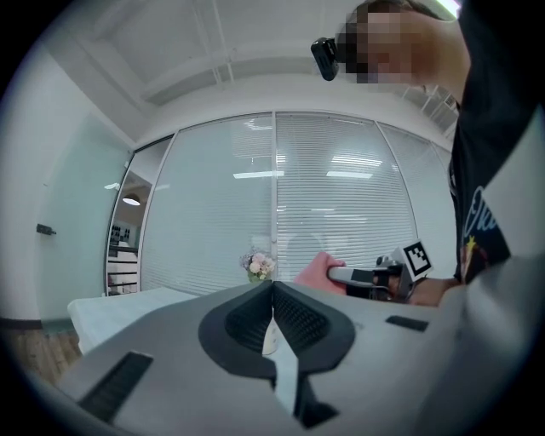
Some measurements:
Seen from the camera, the point at column 224, row 139 lies at a depth of 98 cm.
Between the point at column 232, row 111 and the point at column 324, row 261, the distance is 153 cm.
The photo places the point at column 300, row 117 at a depth of 102 cm.
In this photo, of the point at column 232, row 111 and the point at column 324, row 261, the one closer to the camera is the point at column 324, row 261.
Of the point at column 157, row 162 and the point at column 226, row 301, the one farther from the camera is the point at column 157, row 162.
Measured in 3D, the distance from the point at column 300, row 117 to the point at column 157, row 162 is 187 cm.
